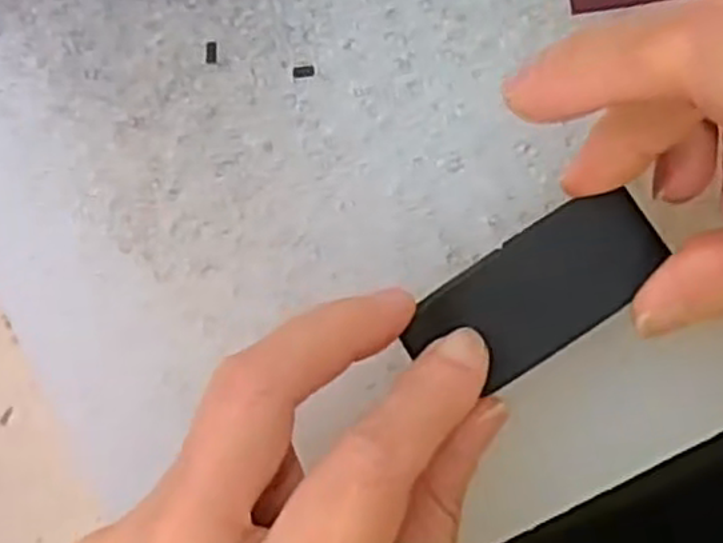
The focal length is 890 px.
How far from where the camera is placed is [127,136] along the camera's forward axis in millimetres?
222

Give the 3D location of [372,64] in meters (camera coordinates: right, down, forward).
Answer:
(0.003, -0.051, 0.215)

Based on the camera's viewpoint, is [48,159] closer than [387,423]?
No

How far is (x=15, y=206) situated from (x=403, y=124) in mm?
102

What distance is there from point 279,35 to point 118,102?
44 mm

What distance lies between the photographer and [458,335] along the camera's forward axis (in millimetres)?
204

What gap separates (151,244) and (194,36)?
5.3cm

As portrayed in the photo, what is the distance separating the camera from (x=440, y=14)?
0.213 meters

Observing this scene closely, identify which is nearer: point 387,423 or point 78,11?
point 387,423

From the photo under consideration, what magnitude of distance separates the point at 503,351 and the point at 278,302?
0.181 feet

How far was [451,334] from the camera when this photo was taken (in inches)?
8.06

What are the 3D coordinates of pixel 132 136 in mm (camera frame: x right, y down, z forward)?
(-58, -34, 222)

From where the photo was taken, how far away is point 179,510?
16.9 cm

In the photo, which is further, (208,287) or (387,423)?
(208,287)

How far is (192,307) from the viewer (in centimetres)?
22.1

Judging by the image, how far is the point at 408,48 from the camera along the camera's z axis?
0.703 ft

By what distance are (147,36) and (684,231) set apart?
0.138 metres

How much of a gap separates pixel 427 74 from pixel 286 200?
46 millimetres

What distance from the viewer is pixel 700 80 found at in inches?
5.47

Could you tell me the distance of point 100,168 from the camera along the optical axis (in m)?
0.222

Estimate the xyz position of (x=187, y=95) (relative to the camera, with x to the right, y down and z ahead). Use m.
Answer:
(-0.044, -0.044, 0.220)
